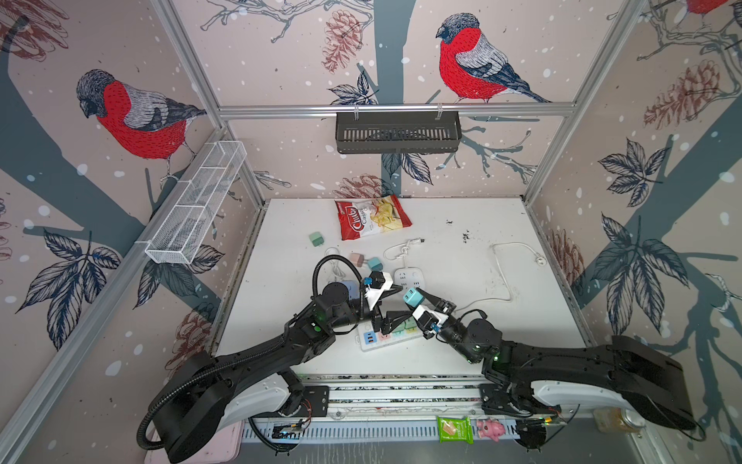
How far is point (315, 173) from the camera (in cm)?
117.8
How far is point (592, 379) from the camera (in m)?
0.475
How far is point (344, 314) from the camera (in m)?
0.627
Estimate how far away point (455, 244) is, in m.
1.087
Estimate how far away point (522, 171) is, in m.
1.175
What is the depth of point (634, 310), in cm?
73.7
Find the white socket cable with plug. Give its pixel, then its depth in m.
(393, 252), 1.054 m
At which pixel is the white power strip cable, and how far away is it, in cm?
(540, 260), 100.5 cm
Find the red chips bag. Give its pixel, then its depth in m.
(357, 218), 1.099 m
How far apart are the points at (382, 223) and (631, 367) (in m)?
0.790
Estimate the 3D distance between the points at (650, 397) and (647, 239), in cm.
42.2
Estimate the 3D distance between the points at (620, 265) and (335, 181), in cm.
100.7
